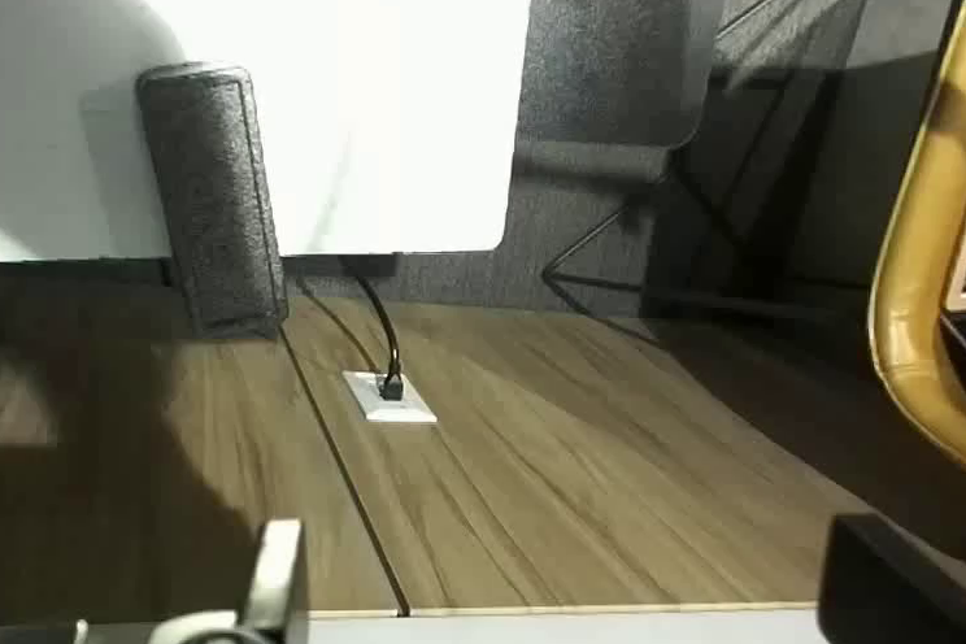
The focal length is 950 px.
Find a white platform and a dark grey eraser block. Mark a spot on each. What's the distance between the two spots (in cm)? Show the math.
White platform: at (384, 61), depth ≈ 46.1 cm
Dark grey eraser block: at (195, 94), depth ≈ 44.5 cm
Gap in the image plane ≈ 9.1 cm
Depth gap = 46.1 − 44.5 = 1.6 cm
Total distance = √(gap in the image plane² + depth gap²) = √(9.1² + 1.6²) = 9.2 cm
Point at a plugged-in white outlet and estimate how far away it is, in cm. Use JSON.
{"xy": [384, 412], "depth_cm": 111.2}
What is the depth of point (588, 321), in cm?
163.2
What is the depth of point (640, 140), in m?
0.576
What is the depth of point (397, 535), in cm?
85.2
